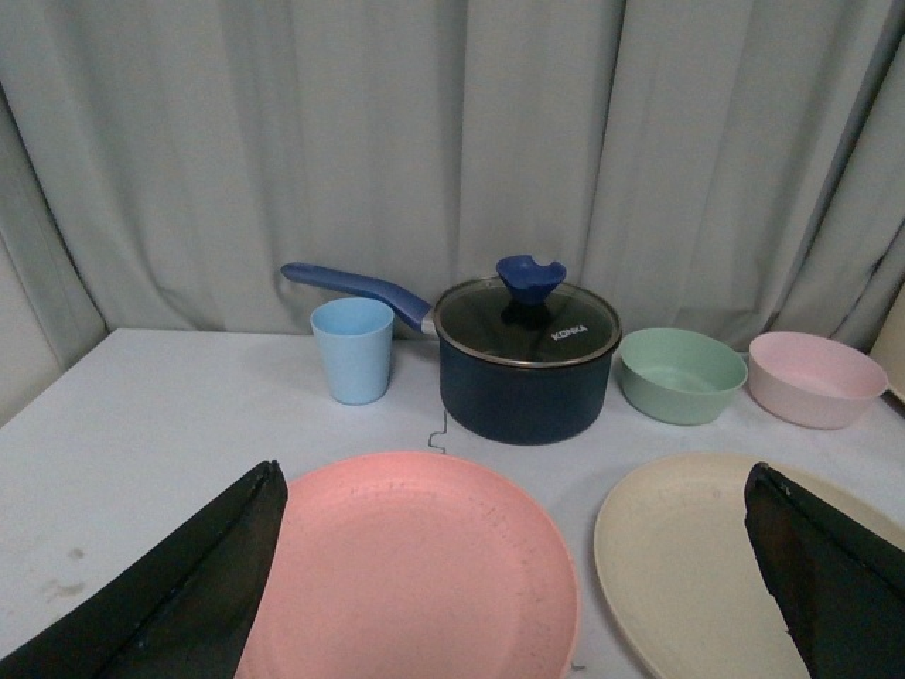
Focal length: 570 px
I need to know whether the green bowl at column 680, row 375 is narrow enough for fingers that open to 4.8 cm. Is it? Answer yes or no. No.
In the frame, is the pink bowl at column 799, row 367 to the right or to the left of the pink plate at column 419, row 566? Right.
As the frame is displayed, does the green bowl at column 680, row 375 sit down or up from the pink plate at column 419, row 566? Up.
Across the image, toward the green bowl at column 680, row 375, which way does the pink plate at column 419, row 566 need to go? Left or right? Right.
